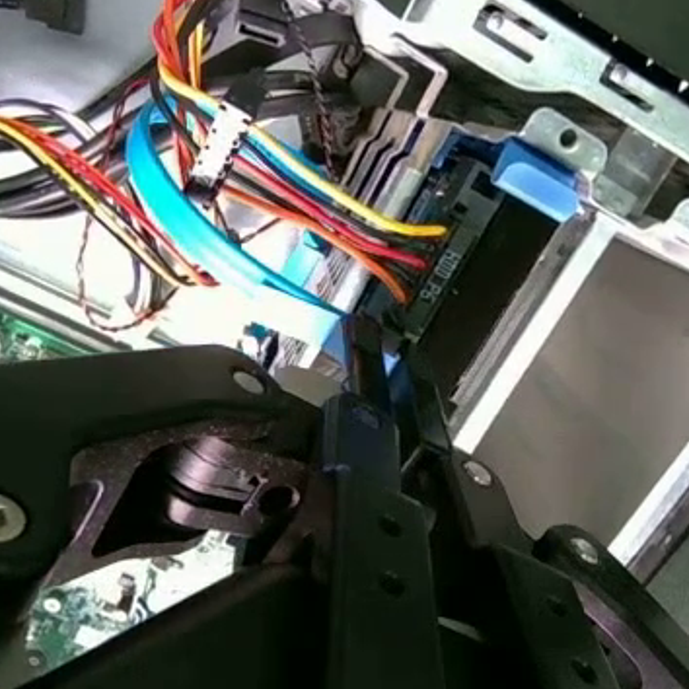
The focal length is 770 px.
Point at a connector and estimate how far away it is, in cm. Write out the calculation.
Location: (57, 6)
Opposite edges: (24, 4), (84, 13)
Size in the image = sqrt((84 - 24)**2 + (13 - 4)**2) = 61 px
Actual size ~ 2.0 cm
Depth = focal length * actual size / size in the image = 770 * 2.0 / 61 = 25.2 cm
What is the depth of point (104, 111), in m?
0.278
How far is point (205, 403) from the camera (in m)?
0.104
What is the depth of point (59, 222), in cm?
29.2
